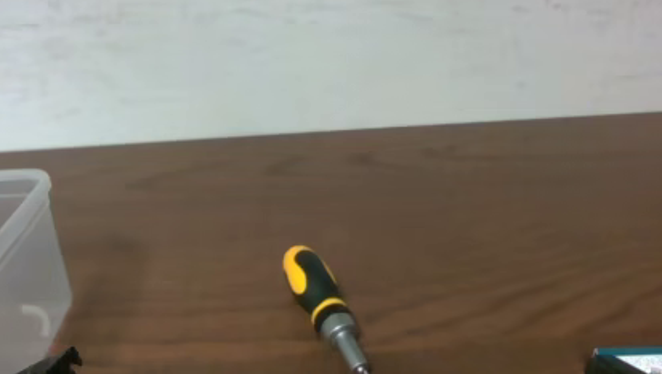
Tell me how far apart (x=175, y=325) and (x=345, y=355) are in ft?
0.39

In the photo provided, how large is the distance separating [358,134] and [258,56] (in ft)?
0.47

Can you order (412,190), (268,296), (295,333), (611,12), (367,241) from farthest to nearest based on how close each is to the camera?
(611,12), (412,190), (367,241), (268,296), (295,333)

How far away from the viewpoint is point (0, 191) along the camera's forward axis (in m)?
0.32

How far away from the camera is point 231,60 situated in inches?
22.04

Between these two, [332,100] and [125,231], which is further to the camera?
[332,100]

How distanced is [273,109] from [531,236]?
1.022ft

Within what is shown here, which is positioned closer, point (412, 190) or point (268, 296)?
point (268, 296)

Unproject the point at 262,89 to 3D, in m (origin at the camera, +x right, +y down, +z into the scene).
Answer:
(-0.076, -0.107, 0.578)

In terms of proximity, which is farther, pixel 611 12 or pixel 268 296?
pixel 611 12

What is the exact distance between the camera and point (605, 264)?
0.39 meters

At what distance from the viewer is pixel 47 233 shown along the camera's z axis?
1.056 feet

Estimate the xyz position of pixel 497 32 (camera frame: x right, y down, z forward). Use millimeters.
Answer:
(181, -167, 572)

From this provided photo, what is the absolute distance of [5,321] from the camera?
10.98 inches

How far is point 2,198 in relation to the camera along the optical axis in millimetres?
321

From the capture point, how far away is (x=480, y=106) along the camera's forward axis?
2.017ft

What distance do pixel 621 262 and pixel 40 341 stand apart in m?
0.41

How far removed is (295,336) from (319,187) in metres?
0.20

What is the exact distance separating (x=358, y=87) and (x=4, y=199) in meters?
0.38

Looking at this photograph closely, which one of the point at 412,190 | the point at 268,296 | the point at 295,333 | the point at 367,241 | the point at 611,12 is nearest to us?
the point at 295,333

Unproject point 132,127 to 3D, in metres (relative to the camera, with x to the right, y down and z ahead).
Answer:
(-0.225, -0.067, 0.590)

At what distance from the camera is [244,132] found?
60.2 cm

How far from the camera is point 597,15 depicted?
57.3 centimetres
